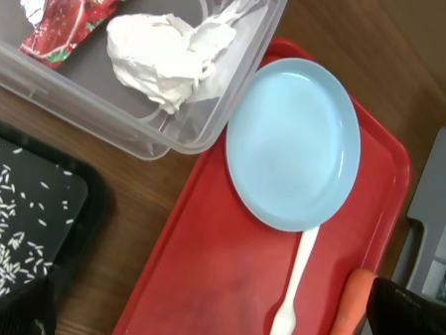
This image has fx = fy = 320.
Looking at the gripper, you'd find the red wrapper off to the left in this shot.
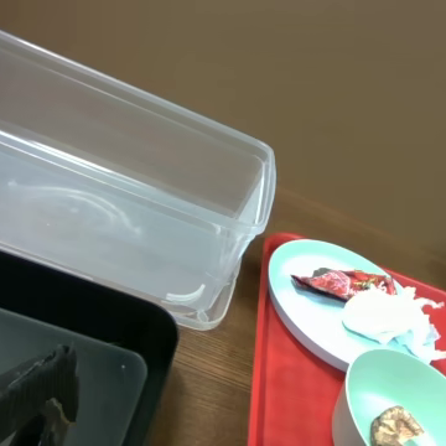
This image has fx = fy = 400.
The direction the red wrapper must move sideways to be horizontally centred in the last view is left.
